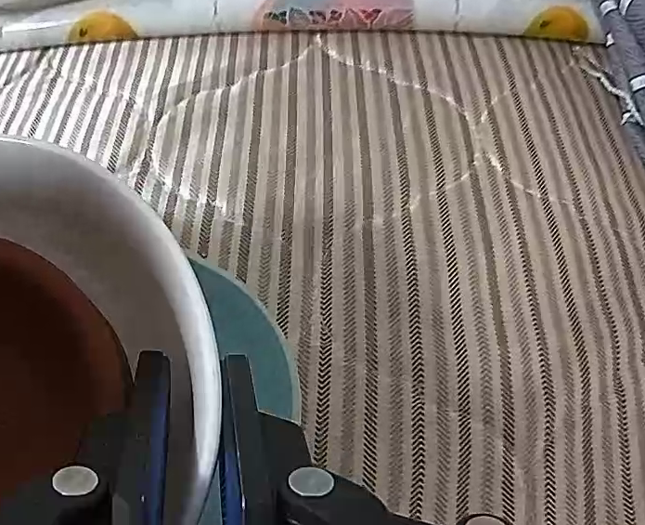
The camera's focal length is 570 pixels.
how far away is the surface at (463, 430) from the camera in this shot
Reply in plain English.
Answer:
It's about 7.3 inches away.
From the camera's point of view, which is nearer: the white bowl at (15, 176) or the surface at (5, 98)? Reply in plain English.
Answer:
Looks like the white bowl at (15, 176).
how far away is the surface at (26, 516) from the camera in this shot
Reply in plain English.
Answer:
Depth: 2.5 inches.
How far is the surface at (514, 111) from me, looking through this camera? Reply in plain English.
Answer:
It's about 10.3 inches away.
